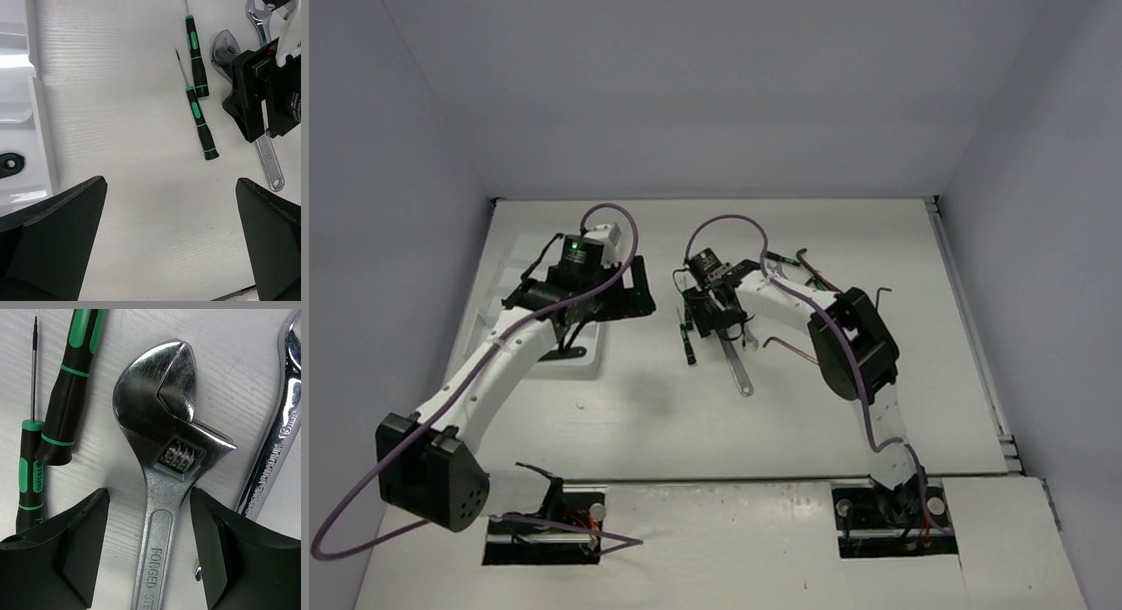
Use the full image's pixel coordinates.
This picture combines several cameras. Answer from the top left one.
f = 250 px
left or right of the jaws: the white tray at (34, 106)
Tell me briefly. -> Left, no doubt.
Would a 4 cm advance of the TCP along its approach vector fall short of the white tray at (34, 106)? Reply YES or NO. -> YES
Which way to the black-handled wrench at (0, 169) from the tool tip, left or right? Answer in a sentence. -> Pretty sure it's left.
Along the approach direction, how far must the gripper still advance to reach the black-handled wrench at (0, 169)? I need it in centimetres. Tell me briefly. -> About 6.7 cm.
